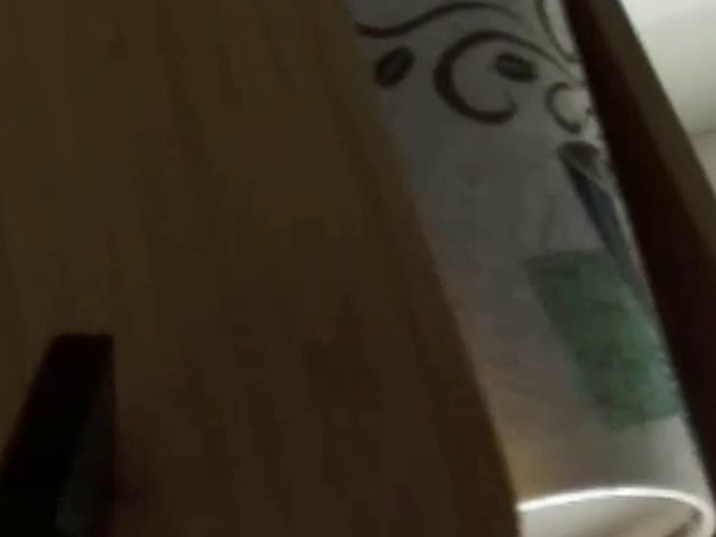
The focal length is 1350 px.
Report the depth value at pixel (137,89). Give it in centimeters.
~18.1 cm.
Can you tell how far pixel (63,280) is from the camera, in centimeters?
~17.0 cm.
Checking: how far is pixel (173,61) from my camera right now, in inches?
~7.2 in.
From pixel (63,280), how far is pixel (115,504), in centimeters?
~3.1 cm.
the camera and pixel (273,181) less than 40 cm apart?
Yes.
